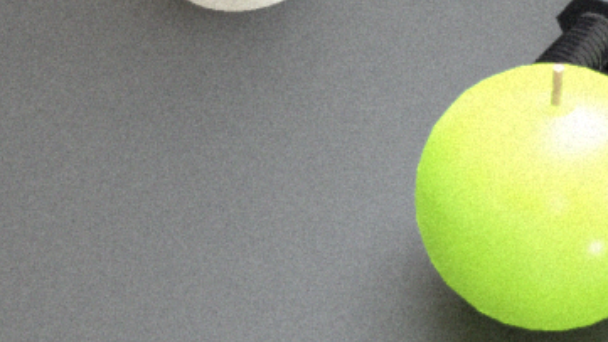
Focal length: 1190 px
Operator: What's the distance to pixel (167, 130) from the camera position in centimetres? Answer in JSON.
Robot: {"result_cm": 35.2}
Operator: how far away is pixel (497, 118) from the camera in this shot
Use centimetres. Answer in JSON.
Robot: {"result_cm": 25.9}
Operator: Now determine: pixel (452, 336) or pixel (59, 142), which is farther from the camera? Answer in JSON.
Robot: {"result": "pixel (59, 142)"}
Operator: Where along the depth axis is pixel (162, 214), counting from the camera in centimetres? Answer in JSON.
Robot: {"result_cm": 32.8}
Operator: What is the true 3D distance from pixel (497, 118) to pixel (197, 243) in centimetres? Answer in JSON.
Robot: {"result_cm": 9.8}
Operator: please estimate depth for pixel (197, 243)
Use centimetres. Answer in JSON.
Robot: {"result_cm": 31.9}
